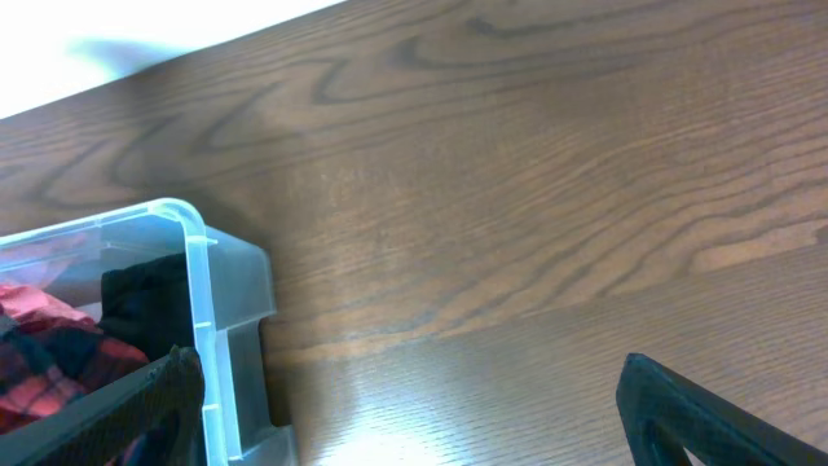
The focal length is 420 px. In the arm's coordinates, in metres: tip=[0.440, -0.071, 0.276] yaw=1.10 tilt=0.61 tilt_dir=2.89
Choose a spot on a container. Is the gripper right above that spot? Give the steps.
Container: pixel (58, 256)
Spot straight below the gripper: (459, 322)
Offset right in the image ≈ -0.299 m
Offset up in the image ≈ 0.051 m
Image right, in the arm's axes = (cos(yaw), sin(yaw)) = (cos(1.10), sin(1.10)) = (0.454, 0.891)
Image up, in the arm's axes = (-sin(yaw), cos(yaw)) = (-0.891, 0.454)
Move = offset right · image right + offset up · image up = -0.299 · (0.454, 0.891) + 0.051 · (-0.891, 0.454) = (-0.181, -0.243) m
New position = tip + move = (0.440, -0.071) + (-0.181, -0.243) = (0.259, -0.314) m
Length of the move = √((-0.181)² + (-0.243)²) = 0.303 m
Lined up (within 0.02 m)? 0.303 ≥ 0.02, so no
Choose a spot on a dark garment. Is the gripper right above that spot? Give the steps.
Dark garment: pixel (145, 290)
Spot straight below the gripper: (459, 322)
Offset right in the image ≈ -0.273 m
Offset up in the image ≈ 0.026 m
Image right, in the arm's axes = (cos(yaw), sin(yaw)) = (cos(1.10), sin(1.10)) = (0.454, 0.891)
Image up, in the arm's axes = (-sin(yaw), cos(yaw)) = (-0.891, 0.454)
Move = offset right · image right + offset up · image up = -0.273 · (0.454, 0.891) + 0.026 · (-0.891, 0.454) = (-0.147, -0.231) m
New position = tip + move = (0.440, -0.071) + (-0.147, -0.231) = (0.293, -0.302) m
Length of the move = √((-0.147)² + (-0.231)²) = 0.274 m
Lined up (within 0.02 m)? 0.274 ≥ 0.02, so no
